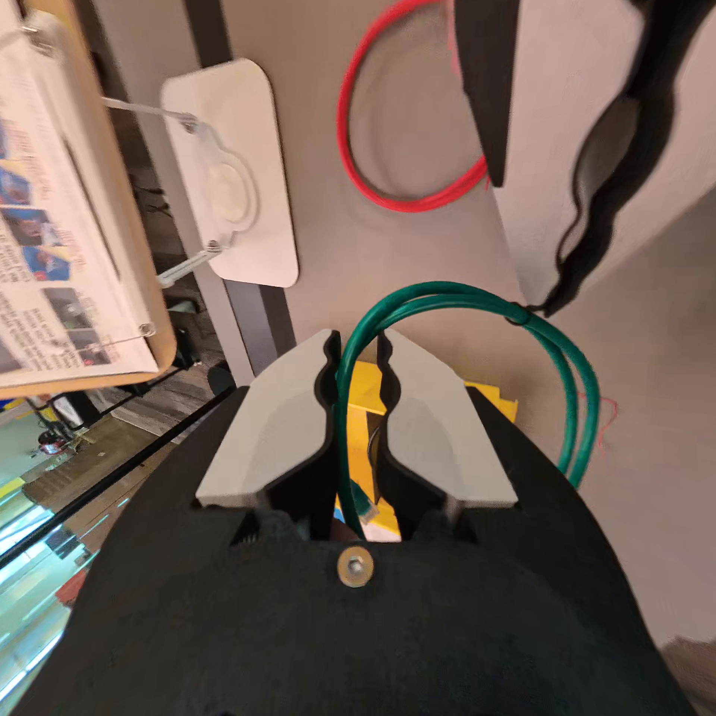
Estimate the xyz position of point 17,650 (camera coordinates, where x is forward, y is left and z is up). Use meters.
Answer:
(3.796, 4.301, -3.693)

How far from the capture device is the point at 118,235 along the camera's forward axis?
0.231 metres

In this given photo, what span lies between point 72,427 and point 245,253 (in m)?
1.819

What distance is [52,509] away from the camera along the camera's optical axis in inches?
100.96

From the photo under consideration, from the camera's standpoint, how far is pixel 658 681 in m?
0.041

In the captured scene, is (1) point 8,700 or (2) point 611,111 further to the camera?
(1) point 8,700

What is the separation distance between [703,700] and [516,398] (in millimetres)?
2525

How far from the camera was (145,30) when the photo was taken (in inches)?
12.85

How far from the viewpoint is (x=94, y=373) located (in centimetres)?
30.5

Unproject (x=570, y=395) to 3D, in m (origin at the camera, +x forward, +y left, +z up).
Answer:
(0.166, -0.117, -0.020)

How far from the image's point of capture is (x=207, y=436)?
0.251 ft

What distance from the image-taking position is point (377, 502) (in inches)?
17.00

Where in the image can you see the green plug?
(362, 507)

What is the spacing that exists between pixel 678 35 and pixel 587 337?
0.256 meters

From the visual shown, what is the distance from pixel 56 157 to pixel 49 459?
5.944 meters

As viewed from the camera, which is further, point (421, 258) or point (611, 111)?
point (421, 258)

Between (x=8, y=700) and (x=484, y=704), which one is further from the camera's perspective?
(x=8, y=700)

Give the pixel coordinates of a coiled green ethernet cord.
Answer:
(426, 294)

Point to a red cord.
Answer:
(343, 136)

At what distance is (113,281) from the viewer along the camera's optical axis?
0.840 feet
